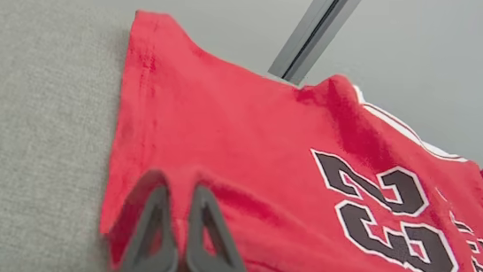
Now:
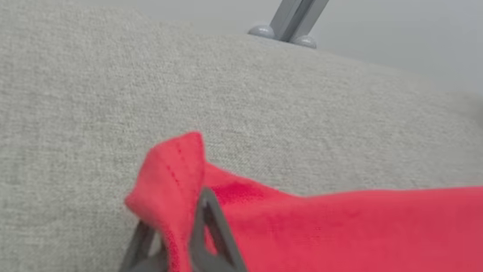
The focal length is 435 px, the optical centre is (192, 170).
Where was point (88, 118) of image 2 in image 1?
[109, 40]
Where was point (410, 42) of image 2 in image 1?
[378, 104]
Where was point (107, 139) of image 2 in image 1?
[117, 50]
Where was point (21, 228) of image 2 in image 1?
[69, 61]
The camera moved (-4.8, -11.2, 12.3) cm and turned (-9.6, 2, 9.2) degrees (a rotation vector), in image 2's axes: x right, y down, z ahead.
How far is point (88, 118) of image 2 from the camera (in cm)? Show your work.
Same point in image 1: (109, 40)
Lens distortion: small
Corrected for the turn = (109, 40) rotated by (9.6, -2, -9.2) degrees = (60, -28)
Shift in y = -28 - 118 = -146 px
Pixels from centre = -28 - 170 = -198 px
Depth = (focal length · move down - pixels from centre · move ahead) / shift = (435 · (-11.2) - (-198) · 12.3) / (-146) = (-4872 - (-2435.4)) / (-146) = -2436.6 / (-146) = 16.7 cm
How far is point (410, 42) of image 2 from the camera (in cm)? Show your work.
Same point in image 1: (378, 104)
Lens distortion: small
Corrected for the turn = (378, 104) rotated by (9.6, -2, -9.2) degrees = (349, -1)
Shift in x = 349 - 410 = -61 px
Pixels from centre = 349 - 192 = 157 px
Depth = (focal length · move right - pixels from centre · move ahead) / shift = (435 · (-4.8) - 157 · 12.3) / (-61) = (-2088 - 1931.1) / (-61) = -4019.1 / (-61) = 65.9 cm
